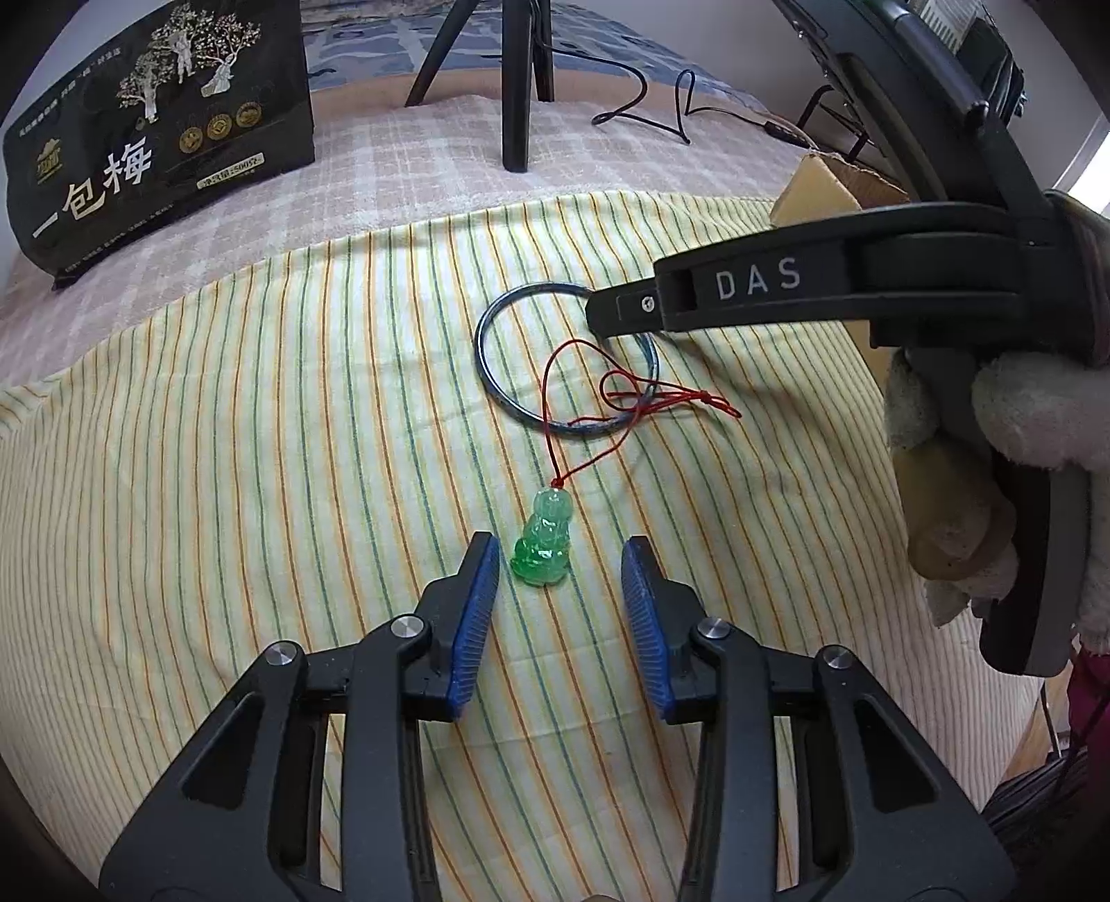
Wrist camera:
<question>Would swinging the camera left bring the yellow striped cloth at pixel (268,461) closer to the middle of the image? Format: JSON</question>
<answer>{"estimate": "yes"}</answer>
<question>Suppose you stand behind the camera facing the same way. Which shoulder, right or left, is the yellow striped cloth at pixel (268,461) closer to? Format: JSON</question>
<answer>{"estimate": "left"}</answer>
